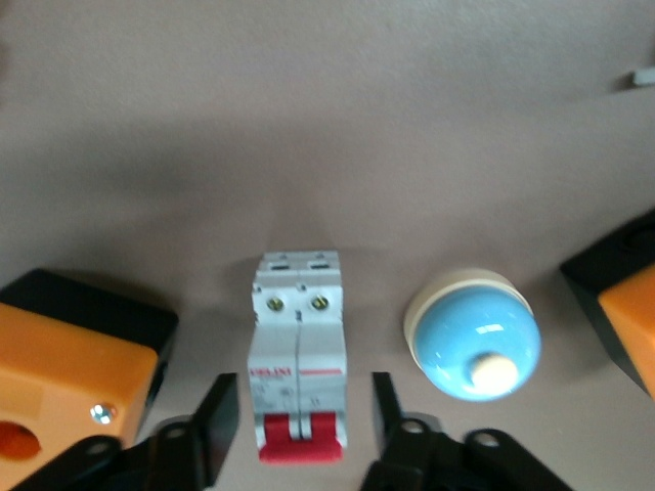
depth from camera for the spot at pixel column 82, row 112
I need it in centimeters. 16.7 centimetres
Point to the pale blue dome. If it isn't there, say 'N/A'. column 473, row 332
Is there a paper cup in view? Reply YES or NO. NO
